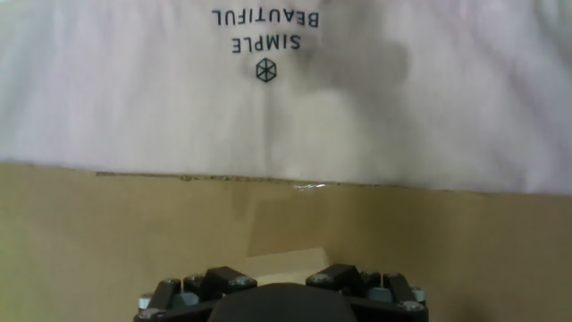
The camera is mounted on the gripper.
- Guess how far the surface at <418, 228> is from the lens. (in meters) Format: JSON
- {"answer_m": 0.308}
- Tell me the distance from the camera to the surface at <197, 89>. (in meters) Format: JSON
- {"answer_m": 0.314}
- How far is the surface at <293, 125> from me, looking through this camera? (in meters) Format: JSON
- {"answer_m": 0.312}
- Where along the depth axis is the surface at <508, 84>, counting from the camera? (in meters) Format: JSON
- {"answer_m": 0.310}
